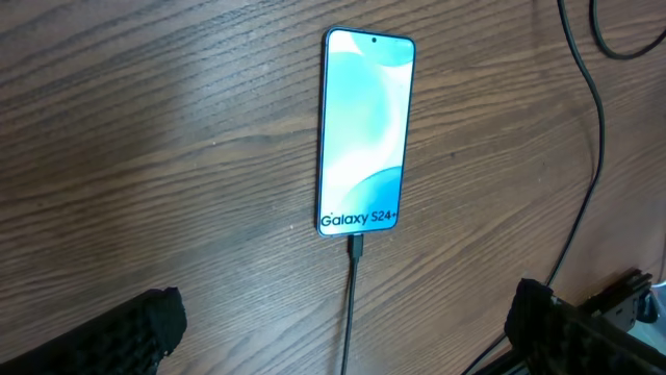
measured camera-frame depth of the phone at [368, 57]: 9.8 inches.
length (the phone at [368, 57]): 6.2 inches.
